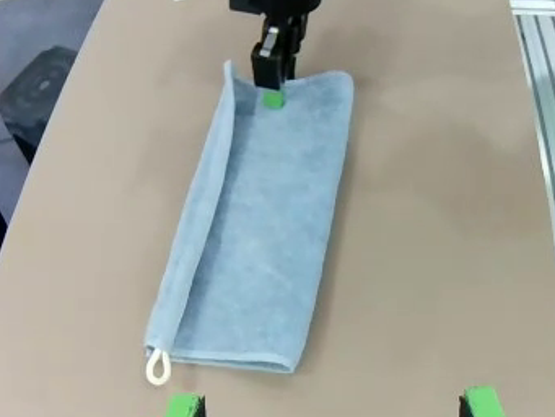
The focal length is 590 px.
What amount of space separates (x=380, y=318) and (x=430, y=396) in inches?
3.29

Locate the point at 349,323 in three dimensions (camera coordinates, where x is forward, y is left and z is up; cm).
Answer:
(50.9, -6.2, -10.0)

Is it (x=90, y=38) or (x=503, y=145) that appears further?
(x=90, y=38)

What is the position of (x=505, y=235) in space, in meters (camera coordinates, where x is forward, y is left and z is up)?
(0.523, -0.212, -0.023)

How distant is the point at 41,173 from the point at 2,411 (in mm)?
293

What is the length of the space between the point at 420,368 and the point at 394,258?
0.109 metres

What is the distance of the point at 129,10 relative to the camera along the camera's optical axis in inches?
33.12

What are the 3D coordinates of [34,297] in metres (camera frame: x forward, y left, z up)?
(0.593, 0.261, -0.090)

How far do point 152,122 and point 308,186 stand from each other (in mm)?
220

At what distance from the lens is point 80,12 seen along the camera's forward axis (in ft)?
8.024

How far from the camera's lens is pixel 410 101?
63.3cm

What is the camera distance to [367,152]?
608 millimetres

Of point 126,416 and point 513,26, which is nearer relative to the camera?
point 126,416

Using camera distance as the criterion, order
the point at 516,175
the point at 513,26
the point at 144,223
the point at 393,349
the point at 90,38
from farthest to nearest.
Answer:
the point at 90,38, the point at 513,26, the point at 144,223, the point at 516,175, the point at 393,349

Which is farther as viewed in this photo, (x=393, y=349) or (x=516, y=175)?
(x=516, y=175)

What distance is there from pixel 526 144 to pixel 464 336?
0.225 m

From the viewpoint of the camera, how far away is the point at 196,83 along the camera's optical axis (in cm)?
71.6

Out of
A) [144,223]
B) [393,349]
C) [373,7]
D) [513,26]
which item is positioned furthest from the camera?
[373,7]

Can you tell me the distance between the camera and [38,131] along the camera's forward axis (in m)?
1.466

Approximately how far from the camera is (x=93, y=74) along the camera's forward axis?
0.774m

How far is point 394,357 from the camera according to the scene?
48.3 centimetres

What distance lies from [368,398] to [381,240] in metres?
0.152

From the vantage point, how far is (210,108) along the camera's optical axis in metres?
0.688
